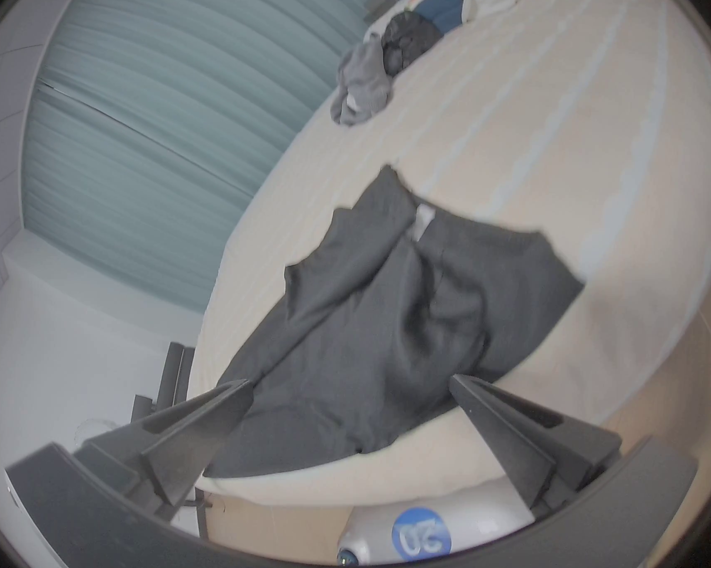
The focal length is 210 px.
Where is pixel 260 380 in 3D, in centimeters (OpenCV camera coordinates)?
(-13.2, 13.8, 27.5)

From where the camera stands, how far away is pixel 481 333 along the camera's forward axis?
4.27 inches

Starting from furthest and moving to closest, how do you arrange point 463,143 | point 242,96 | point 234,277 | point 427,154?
point 242,96, point 234,277, point 427,154, point 463,143

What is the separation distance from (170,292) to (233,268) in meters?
1.889

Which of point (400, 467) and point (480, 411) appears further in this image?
point (400, 467)

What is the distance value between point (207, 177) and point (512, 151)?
1.837 meters

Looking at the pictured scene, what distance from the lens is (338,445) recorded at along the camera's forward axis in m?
0.146

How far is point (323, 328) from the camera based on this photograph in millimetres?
214

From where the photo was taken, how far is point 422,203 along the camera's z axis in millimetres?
186

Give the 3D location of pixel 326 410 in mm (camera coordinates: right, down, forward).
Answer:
(-23, 105, 163)

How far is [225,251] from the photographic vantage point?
1268 mm

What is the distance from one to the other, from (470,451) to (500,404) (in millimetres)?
66

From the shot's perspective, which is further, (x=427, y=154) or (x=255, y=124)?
(x=255, y=124)

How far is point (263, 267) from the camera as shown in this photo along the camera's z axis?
1.512 feet

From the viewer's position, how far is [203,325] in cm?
87.1

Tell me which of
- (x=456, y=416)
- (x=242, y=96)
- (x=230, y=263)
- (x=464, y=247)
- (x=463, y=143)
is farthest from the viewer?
(x=242, y=96)

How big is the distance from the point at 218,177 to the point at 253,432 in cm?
173.1

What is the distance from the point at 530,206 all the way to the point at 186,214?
2.065m

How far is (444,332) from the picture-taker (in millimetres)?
123

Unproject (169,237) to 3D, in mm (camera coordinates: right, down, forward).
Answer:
(-1647, -400, 1492)

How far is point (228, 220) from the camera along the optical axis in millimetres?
1588

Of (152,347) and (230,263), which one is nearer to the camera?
(230,263)

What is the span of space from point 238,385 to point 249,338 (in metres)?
0.303
